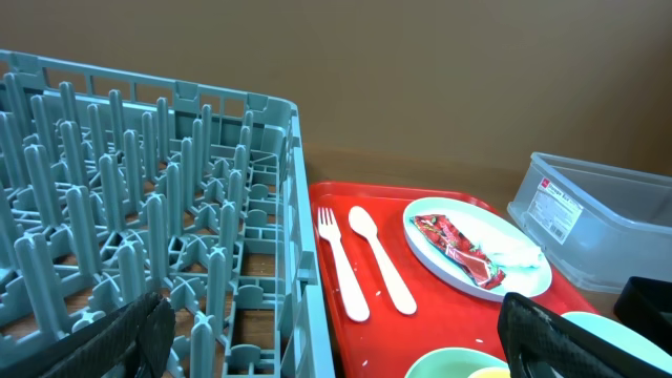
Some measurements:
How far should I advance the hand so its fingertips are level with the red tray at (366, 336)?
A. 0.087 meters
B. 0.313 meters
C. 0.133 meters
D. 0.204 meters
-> C. 0.133 meters
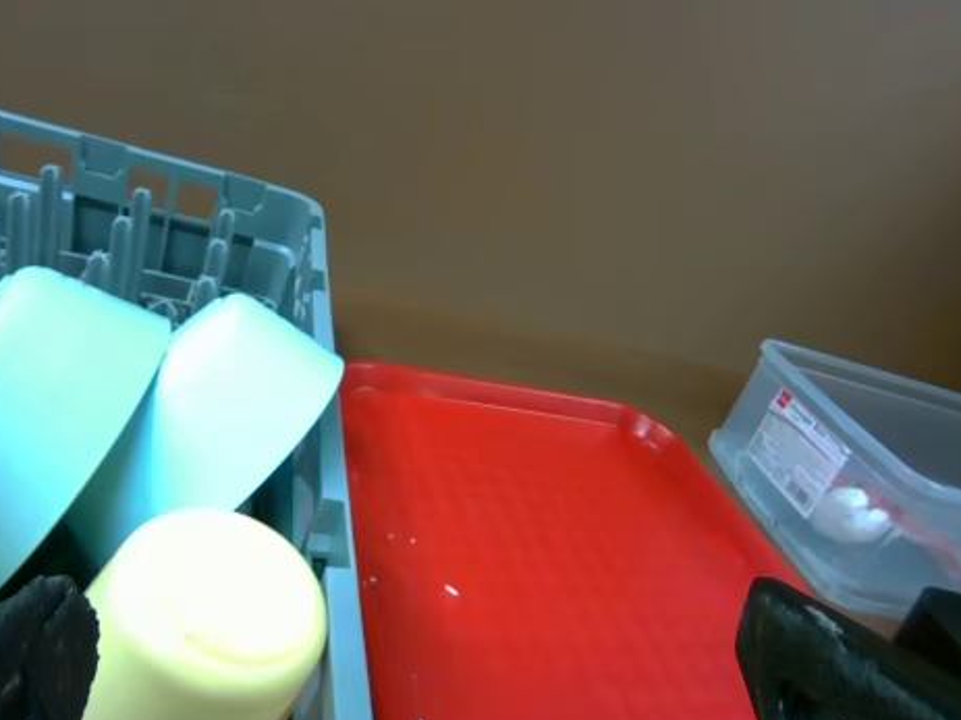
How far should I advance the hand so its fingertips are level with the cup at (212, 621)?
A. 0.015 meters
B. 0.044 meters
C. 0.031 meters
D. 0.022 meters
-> B. 0.044 meters
